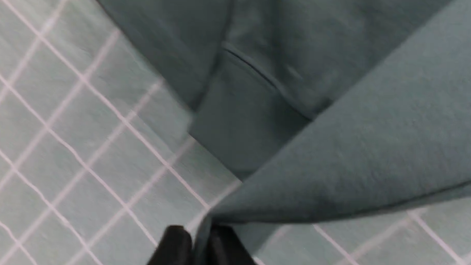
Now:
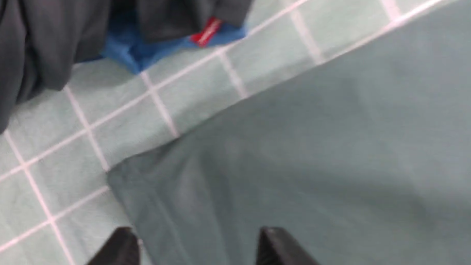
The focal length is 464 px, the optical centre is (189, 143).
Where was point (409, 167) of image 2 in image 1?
out of view
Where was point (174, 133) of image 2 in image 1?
out of view
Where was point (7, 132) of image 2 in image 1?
out of view
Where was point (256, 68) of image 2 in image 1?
out of view
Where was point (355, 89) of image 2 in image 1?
out of view
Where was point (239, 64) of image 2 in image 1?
out of view
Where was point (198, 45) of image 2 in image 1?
out of view
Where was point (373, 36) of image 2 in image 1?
out of view
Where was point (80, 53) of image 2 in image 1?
out of view
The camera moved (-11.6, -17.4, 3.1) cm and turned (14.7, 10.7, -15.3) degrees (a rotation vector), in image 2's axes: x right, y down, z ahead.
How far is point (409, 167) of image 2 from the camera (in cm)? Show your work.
In image 1: out of view, so can't triangulate
Estimated depth ≈ 26.1 cm
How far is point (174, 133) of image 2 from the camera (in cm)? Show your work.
In image 1: out of view, so can't triangulate
Estimated depth ≈ 28.4 cm
